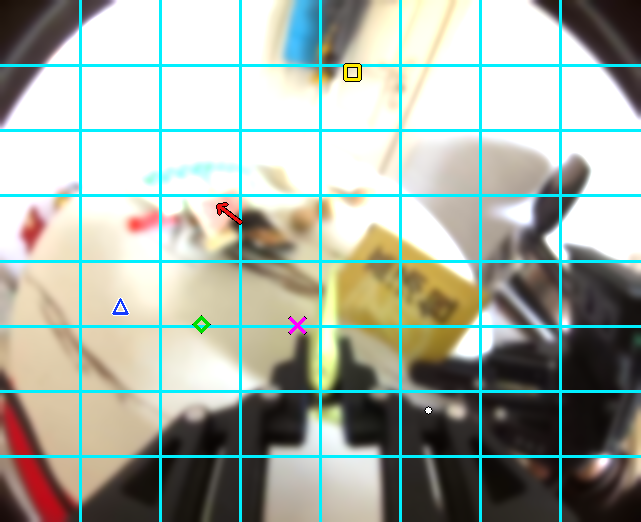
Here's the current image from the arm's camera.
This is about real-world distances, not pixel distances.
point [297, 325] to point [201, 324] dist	7.8 cm
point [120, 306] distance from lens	16.2 cm
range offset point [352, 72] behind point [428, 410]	71.6 cm
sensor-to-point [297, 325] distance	20.2 cm
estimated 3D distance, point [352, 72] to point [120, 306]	113.1 cm
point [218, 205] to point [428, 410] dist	21.0 cm
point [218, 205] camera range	20.0 cm
